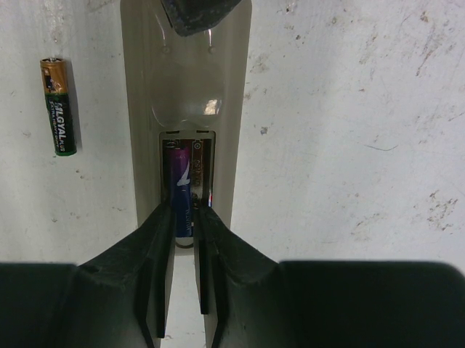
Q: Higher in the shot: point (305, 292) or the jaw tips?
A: the jaw tips
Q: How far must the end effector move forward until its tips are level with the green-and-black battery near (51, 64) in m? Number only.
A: 0.033
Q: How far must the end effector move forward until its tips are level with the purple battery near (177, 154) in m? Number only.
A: 0.011
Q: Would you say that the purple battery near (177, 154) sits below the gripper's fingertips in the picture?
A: no
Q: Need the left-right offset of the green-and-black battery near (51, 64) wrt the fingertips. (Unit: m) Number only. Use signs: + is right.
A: -0.052
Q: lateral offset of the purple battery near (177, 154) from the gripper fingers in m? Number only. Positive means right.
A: -0.002
